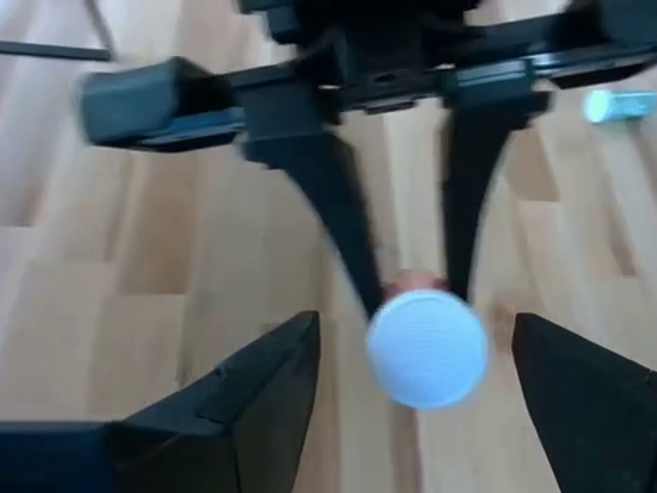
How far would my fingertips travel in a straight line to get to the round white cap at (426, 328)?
0.2 cm
